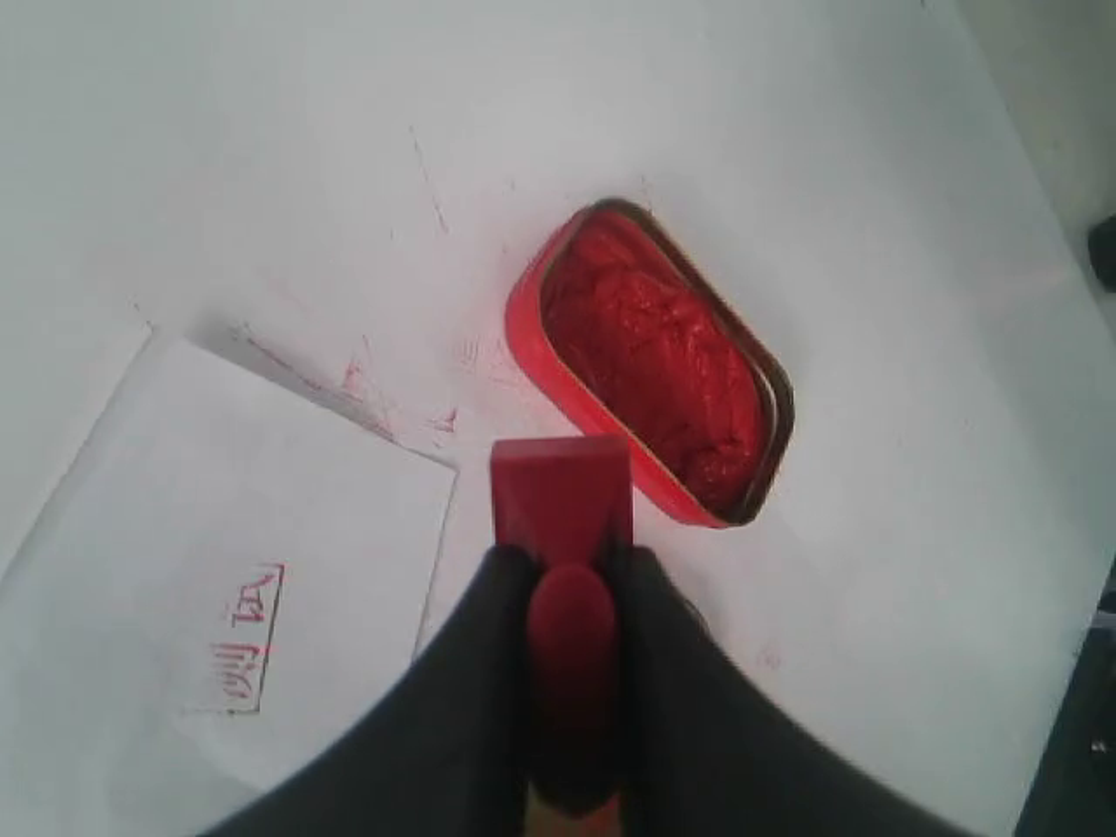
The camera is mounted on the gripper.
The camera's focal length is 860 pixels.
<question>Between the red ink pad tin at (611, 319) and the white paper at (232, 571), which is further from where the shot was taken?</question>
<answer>Seen from the camera, of the white paper at (232, 571) and the red ink pad tin at (611, 319) the further one is the red ink pad tin.</answer>
